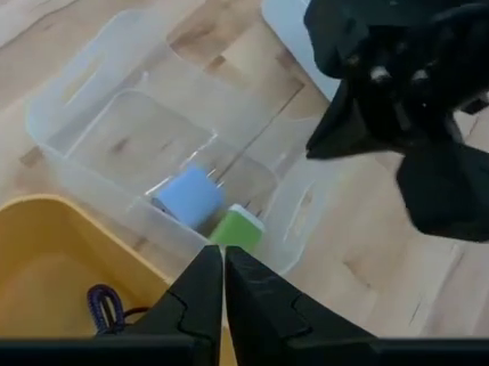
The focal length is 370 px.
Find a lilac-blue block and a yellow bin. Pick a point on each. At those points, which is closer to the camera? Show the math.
Lilac-blue block: at (190, 197), depth ~ 28.9 cm
Yellow bin: at (6, 285), depth ~ 25.9 cm
Depths: 25.9 < 28.9
Closer to the camera: yellow bin
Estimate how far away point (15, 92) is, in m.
0.322
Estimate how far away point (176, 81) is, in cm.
36.4
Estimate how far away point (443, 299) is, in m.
0.341
